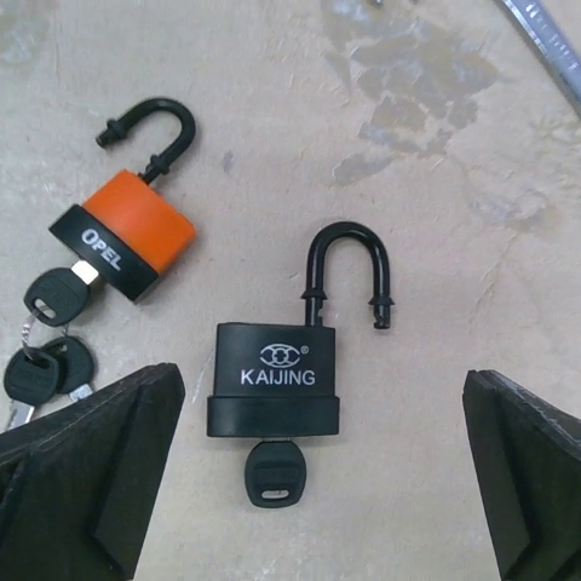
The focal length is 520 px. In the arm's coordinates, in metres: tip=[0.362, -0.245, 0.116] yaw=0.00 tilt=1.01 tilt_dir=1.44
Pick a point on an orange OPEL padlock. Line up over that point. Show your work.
Orange OPEL padlock: at (127, 233)
Going straight down, the gripper lands at: (290, 379)
Gap right in the picture: about -0.070 m
Gap up in the picture: about 0.060 m
Picture right, in the arm's axes = (cos(yaw), sin(yaw)) = (cos(0.00), sin(0.00)) = (1.000, 0.000)
Picture up, in the arm's axes = (-sin(yaw), cos(yaw)) = (0.000, 1.000)
Move = gap right * picture right + gap up * picture up = -0.070 * (1.000, 0.000) + 0.060 * (0.000, 1.000) = (-0.070, 0.060) m
New position = tip + move = (0.362, -0.245) + (-0.070, 0.060) = (0.292, -0.185) m
Distance to move = sqrt((-0.070)^2 + 0.060^2) = 0.092 m
Lined up before moving (within 0.02 m)? 0.092 >= 0.02, so no
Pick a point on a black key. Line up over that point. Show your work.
Black key: at (56, 297)
Going straight down, the gripper lands at: (290, 379)
Gap right in the picture: about -0.097 m
Gap up in the picture: about 0.033 m
Picture right, in the arm's axes = (cos(yaw), sin(yaw)) = (cos(0.00), sin(0.00)) = (1.000, 0.000)
Picture up, in the arm's axes = (-sin(yaw), cos(yaw)) = (0.000, 1.000)
Move = gap right * picture right + gap up * picture up = -0.097 * (1.000, 0.000) + 0.033 * (0.000, 1.000) = (-0.097, 0.033) m
New position = tip + move = (0.362, -0.245) + (-0.097, 0.033) = (0.265, -0.212) m
Distance to move = sqrt((-0.097)^2 + 0.033^2) = 0.102 m
Lined up before moving (within 0.02 m)? 0.102 >= 0.02, so no
